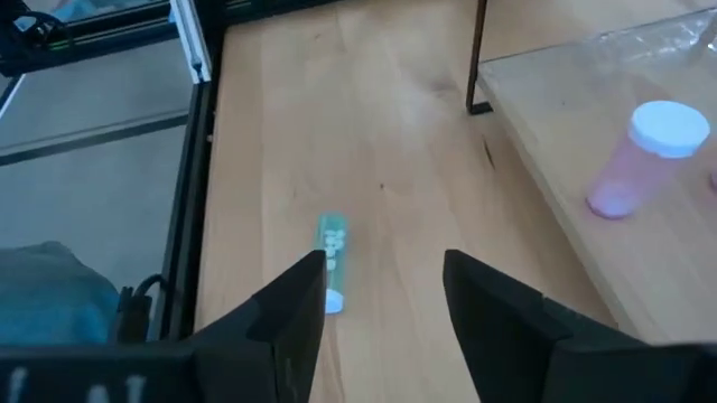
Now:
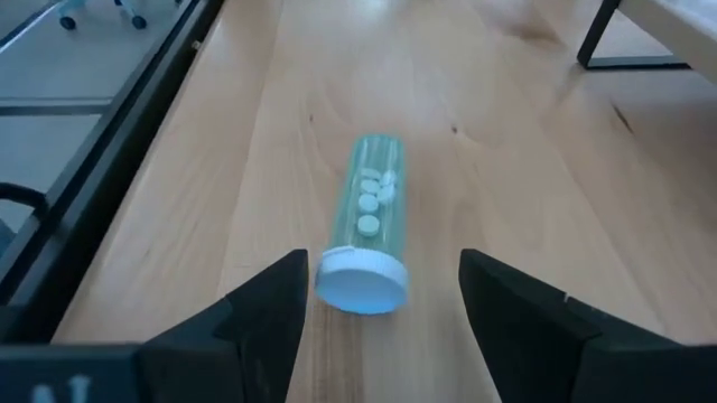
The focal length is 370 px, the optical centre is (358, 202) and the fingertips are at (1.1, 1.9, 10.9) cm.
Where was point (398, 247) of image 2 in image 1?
[343, 282]
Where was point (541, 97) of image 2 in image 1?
[438, 147]
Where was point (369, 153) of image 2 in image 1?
[327, 221]
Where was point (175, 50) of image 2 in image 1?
[199, 148]
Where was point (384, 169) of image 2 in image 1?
[337, 228]
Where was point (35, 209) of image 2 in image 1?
[160, 284]
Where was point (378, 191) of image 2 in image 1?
[335, 243]
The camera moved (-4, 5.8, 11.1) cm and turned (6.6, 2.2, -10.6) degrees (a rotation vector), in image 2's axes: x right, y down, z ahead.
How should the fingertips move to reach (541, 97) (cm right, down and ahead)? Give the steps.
In image 1: (438, 147)
Lens distortion: small
With the camera's turn undone = (438, 147) rotated by (-6.6, -2.2, 10.6) degrees = (427, 204)
Disparity in x = 427 - 541 = -114 px
Pixels from centre = 427 - 358 = 69 px
Depth = (focal length × move right - pixels from centre × move ahead) / disparity = (370 × (-4) - 69 × 11.1) / (-114) = (-1480 - 765.9) / (-114) = -2245.9 / (-114) = 19.7 cm
Right of the camera = (x - centre x) × depth / focal length = (541 - 358) × 19.7 / 370 = 9.7 cm
Down from the camera = (y - centre y) × depth / focal length = (97 - 202) × 19.7 / 370 = -5.6 cm
From the fingertips = (right, down, depth) - fingertips = (9.7, -5.6, 19.7) - (1.1, 1.9, 10.9) = (8.6, -7.5, 8.8) cm
Would the fingertips close on that exact spot? no
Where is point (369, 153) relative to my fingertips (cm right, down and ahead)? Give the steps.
In image 1: (327, 221)
Lens distortion: small
With the camera's turn undone = (327, 221) rotated by (-6.6, -2.2, 10.6) degrees = (305, 257)
Disparity in y = 257 - 153 = 104 px
Pixels from centre = 257 - 202 = 55 px
Depth = (focal length × move down - pixels from centre × move ahead) / disparity = (370 × 5.8 - 55 × 11.1) / 104 = (2146 - 610.5) / 104 = 1535.5 / 104 = 14.8 cm
Right of the camera = (x - centre x) × depth / focal length = (369 - 358) × 14.8 / 370 = 0.4 cm
Down from the camera = (y - centre y) × depth / focal length = (153 - 202) × 14.8 / 370 = -2.0 cm
From the fingertips = (right, down, depth) - fingertips = (0.4, -2.0, 14.8) - (1.1, 1.9, 10.9) = (-0.7, -3.9, 3.9) cm
Would the fingertips close on that exact spot? no
